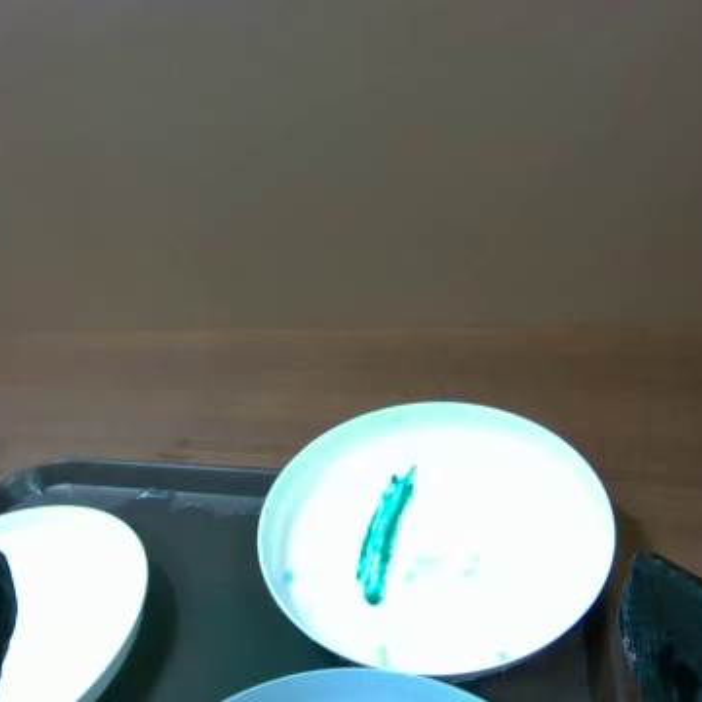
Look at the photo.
If you want to line up with the tray seen at (203, 525), is it a left or a right move? Reply in plain English.
Answer: Left.
Project the fingertip-to-plates seen at (482, 527) vector onto the approach axis: how long is it? Reply in plain English.
Answer: 8.0 inches along the approach axis.
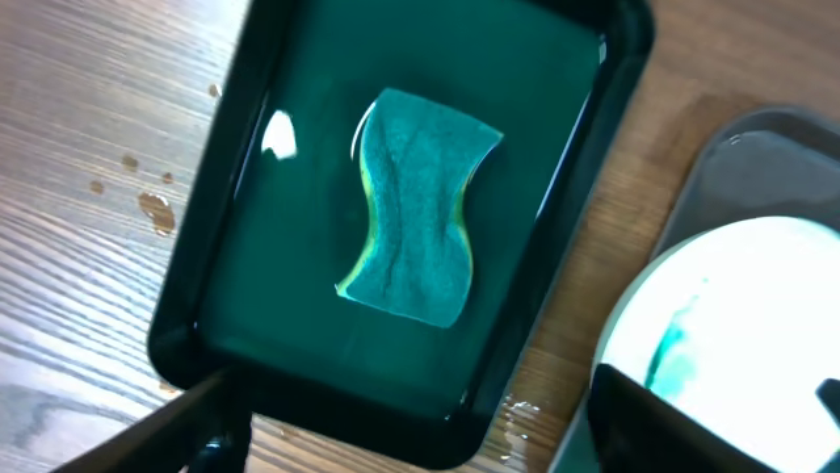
Project the fingertip-to-sponge seen at (414, 209) vector onto the approach axis: how long is it? Reply in plain English.
Answer: 5.2 inches along the approach axis.
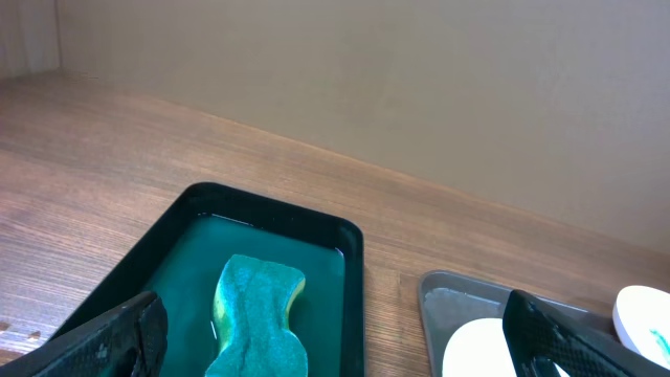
Project the fingertip-to-sponge tray seen at (351, 251) vector onto the approach axis: how long is it? Reply in plain English.
Answer: 8.9 inches along the approach axis.
